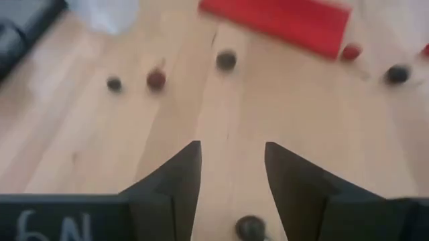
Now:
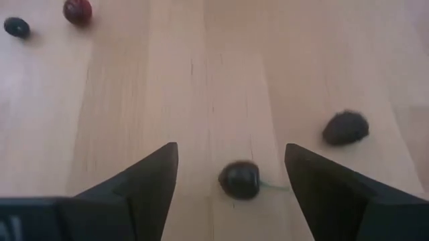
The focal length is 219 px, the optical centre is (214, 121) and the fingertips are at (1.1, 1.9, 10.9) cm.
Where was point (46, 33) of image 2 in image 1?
[130, 91]
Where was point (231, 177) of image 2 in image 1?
[244, 227]
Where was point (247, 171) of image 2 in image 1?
[257, 225]
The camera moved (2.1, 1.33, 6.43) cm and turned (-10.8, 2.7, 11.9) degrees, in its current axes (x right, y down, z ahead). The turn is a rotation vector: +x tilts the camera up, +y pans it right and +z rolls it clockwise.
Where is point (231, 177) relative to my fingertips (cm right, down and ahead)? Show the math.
Same point in image 1: (244, 227)
Lens distortion: small
With the camera's turn undone = (244, 227) rotated by (10.8, -2.7, -11.9) degrees = (248, 173)
Parallax in x = 248 - 231 = 17 px
Pixels from centre = 248 - 214 = 34 px
Depth = (focal length * move right - pixels from centre * move ahead) / parallax = (219 * 2.1 - 34 * 6.43) / 17 = (459.9 - 218.62) / 17 = 241.28 / 17 = 14.2 cm
Right of the camera = (x - centre x) * depth / focal length = (231 - 214) * 14.2 / 219 = 1.1 cm
Down from the camera = (y - centre y) * depth / focal length = (177 - 121) * 14.2 / 219 = 3.6 cm
From the fingertips = (right, down, depth) - fingertips = (1.1, 3.6, 14.2) - (1.1, 1.9, 10.9) = (0.0, 1.7, 3.3) cm
Between the fingers? no
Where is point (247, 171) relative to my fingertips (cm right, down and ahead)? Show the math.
Same point in image 1: (257, 225)
Lens distortion: small
With the camera's turn undone = (257, 225) rotated by (10.8, -2.7, -11.9) degrees = (259, 169)
Parallax in x = 259 - 247 = 12 px
Pixels from centre = 259 - 214 = 45 px
Depth = (focal length * move right - pixels from centre * move ahead) / parallax = (219 * 2.1 - 45 * 6.43) / 12 = (459.9 - 289.35) / 12 = 170.55 / 12 = 14.2 cm
Right of the camera = (x - centre x) * depth / focal length = (247 - 214) * 14.2 / 219 = 2.1 cm
Down from the camera = (y - centre y) * depth / focal length = (171 - 121) * 14.2 / 219 = 3.2 cm
From the fingertips = (right, down, depth) - fingertips = (2.1, 3.2, 14.2) - (1.1, 1.9, 10.9) = (1.0, 1.3, 3.3) cm
Between the fingers? no
